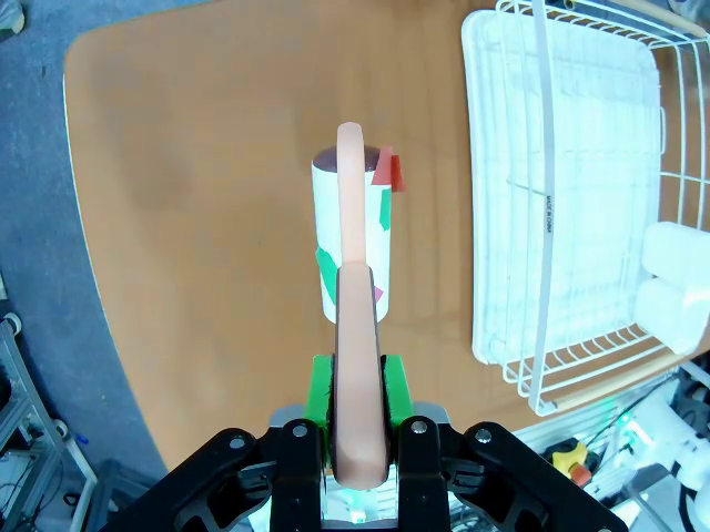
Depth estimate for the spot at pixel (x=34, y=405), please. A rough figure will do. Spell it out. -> One hundred twelve centimetres.
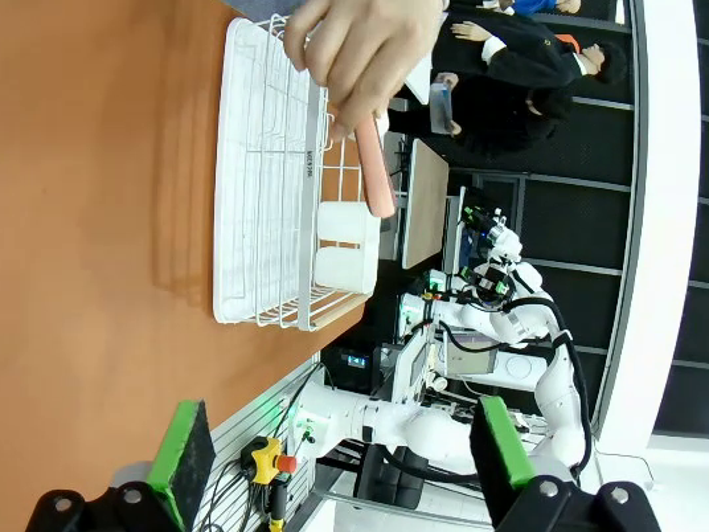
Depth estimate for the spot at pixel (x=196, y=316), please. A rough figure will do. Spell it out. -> Fifty-nine centimetres.
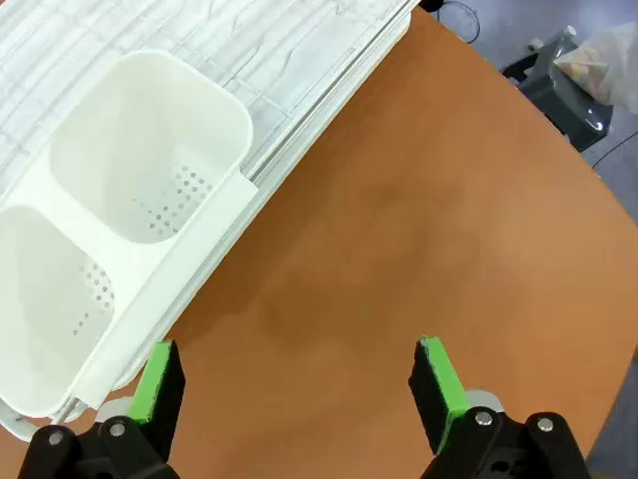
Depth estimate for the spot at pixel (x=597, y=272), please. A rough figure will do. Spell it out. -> Thirty-seven centimetres.
